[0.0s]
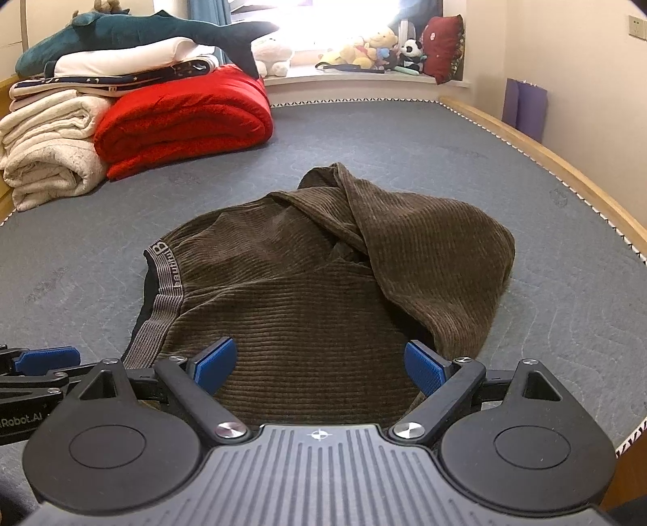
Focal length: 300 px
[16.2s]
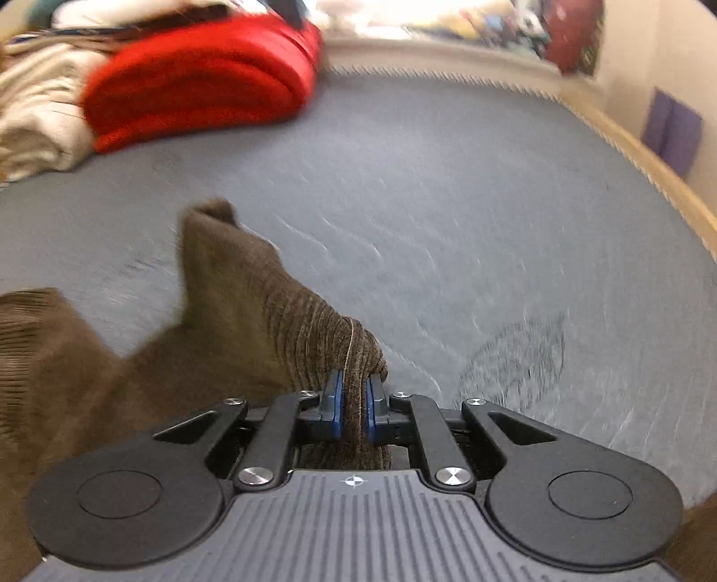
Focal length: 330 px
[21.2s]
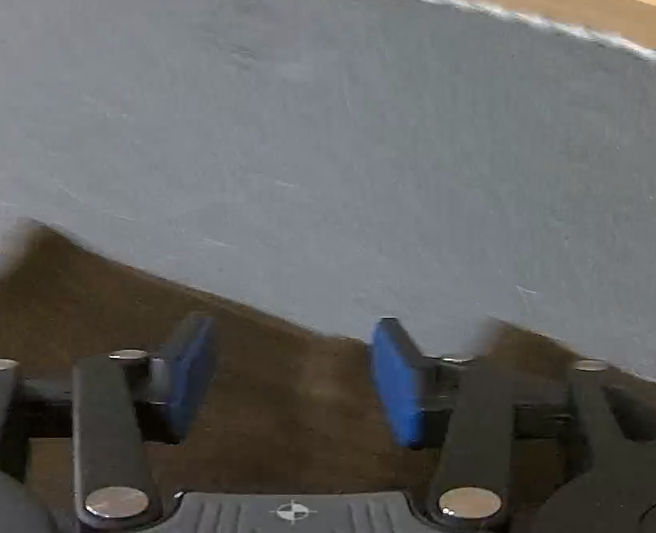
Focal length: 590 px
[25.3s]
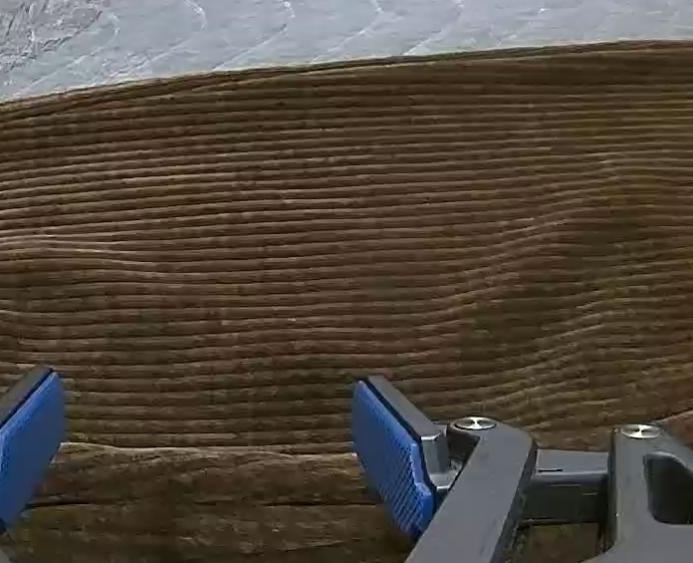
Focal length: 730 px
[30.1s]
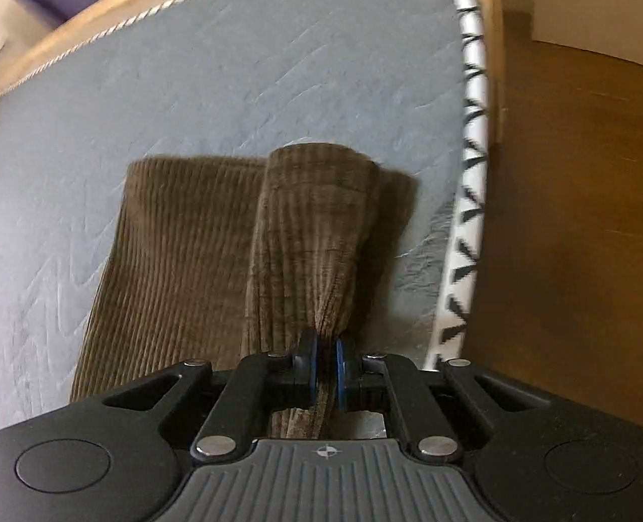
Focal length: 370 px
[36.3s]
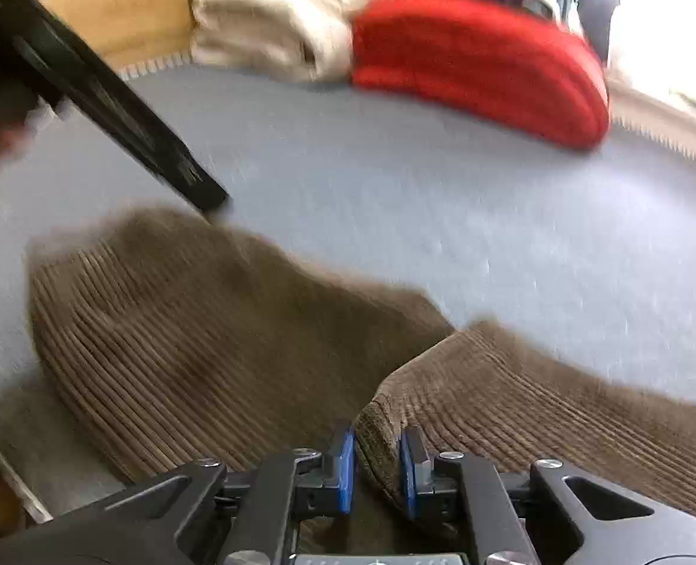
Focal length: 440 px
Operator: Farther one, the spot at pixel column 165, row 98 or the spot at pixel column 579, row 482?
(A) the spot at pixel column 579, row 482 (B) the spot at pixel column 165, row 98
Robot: (B)
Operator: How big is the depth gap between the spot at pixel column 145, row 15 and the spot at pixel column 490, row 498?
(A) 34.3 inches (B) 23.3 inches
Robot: (A)
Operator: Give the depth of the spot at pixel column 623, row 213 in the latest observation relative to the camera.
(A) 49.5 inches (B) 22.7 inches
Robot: (B)
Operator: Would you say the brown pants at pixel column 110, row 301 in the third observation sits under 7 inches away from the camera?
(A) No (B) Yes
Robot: (A)
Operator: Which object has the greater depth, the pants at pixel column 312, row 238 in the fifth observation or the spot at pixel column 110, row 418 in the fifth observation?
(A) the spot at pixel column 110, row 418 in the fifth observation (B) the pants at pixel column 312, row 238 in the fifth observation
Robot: (B)
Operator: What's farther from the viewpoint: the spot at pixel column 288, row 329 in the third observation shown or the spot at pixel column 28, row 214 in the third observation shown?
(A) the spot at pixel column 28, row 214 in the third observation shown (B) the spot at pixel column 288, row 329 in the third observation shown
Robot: (A)
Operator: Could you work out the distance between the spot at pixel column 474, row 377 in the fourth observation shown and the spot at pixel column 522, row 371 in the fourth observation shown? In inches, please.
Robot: 0.7 inches
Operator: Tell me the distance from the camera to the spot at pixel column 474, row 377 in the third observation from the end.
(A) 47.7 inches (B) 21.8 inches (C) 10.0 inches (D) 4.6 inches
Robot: (C)
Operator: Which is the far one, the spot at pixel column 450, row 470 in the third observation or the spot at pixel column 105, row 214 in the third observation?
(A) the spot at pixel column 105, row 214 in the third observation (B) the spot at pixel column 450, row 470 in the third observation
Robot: (A)
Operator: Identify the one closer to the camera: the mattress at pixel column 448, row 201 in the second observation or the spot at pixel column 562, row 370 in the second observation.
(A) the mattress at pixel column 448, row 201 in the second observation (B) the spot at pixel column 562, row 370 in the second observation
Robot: (B)
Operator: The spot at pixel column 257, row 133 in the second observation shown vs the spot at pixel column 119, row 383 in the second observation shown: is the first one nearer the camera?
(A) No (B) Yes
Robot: (A)
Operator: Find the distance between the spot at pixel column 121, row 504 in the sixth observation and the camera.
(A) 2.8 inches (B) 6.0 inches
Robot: (A)
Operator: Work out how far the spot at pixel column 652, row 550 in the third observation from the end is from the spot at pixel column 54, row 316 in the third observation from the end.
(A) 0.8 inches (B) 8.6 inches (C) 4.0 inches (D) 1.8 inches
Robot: (B)
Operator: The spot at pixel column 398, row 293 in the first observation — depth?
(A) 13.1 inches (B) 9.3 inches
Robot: (A)
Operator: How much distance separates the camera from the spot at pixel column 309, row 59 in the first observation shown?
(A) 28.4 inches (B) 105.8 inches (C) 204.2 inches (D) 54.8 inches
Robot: (D)
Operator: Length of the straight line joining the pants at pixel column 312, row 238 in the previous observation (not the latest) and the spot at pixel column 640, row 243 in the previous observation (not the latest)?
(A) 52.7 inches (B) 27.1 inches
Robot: (B)
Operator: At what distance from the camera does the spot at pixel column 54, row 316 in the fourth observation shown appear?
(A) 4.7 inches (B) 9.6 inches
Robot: (B)
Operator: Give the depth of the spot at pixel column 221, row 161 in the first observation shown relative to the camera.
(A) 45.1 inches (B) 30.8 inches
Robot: (B)
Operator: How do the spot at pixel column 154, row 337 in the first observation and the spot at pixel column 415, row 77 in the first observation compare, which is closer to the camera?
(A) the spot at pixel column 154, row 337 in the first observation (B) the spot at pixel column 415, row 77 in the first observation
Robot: (A)
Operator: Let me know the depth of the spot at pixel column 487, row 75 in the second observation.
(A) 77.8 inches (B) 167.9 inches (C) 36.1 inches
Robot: (C)
